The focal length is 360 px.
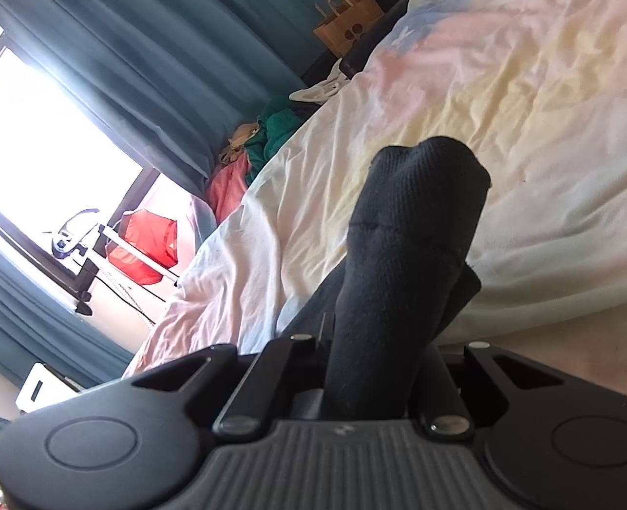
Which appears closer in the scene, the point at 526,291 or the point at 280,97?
the point at 526,291

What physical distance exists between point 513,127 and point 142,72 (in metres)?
1.70

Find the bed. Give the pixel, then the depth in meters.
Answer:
[559,127], 0.239 meters

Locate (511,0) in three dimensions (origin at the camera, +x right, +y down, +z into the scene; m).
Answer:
(0.303, -0.398, 0.401)

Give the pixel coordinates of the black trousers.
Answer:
[413,225]

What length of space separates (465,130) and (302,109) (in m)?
1.03

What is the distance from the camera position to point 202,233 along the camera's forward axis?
1447mm

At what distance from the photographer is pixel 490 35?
40.0 cm

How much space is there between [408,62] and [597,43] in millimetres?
386

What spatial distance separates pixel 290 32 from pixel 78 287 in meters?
1.81

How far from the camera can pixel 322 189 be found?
55.1 centimetres

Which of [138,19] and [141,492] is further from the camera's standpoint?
[138,19]

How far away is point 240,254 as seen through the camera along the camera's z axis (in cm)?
59.6

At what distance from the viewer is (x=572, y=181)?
21.0cm

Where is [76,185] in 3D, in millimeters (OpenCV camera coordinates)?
(-1344, -363, 1702)

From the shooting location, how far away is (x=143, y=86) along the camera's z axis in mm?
1436

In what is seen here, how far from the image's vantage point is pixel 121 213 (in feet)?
5.78

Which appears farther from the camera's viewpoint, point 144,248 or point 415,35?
point 144,248

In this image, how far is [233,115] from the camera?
1631mm
